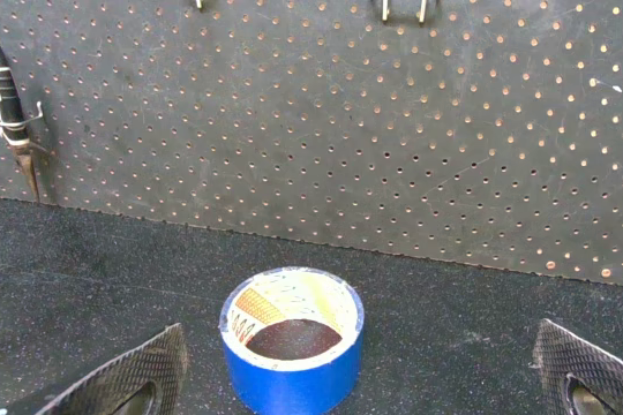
(1) Which side of the frame should the arm head for if it wants to avoid the pegboard at (497, 137): left or right?
Solution: Left.
(2) Which side of centre, right or left, is the only one the part of the pegboard at (497, 137) is present in?
Solution: Right.
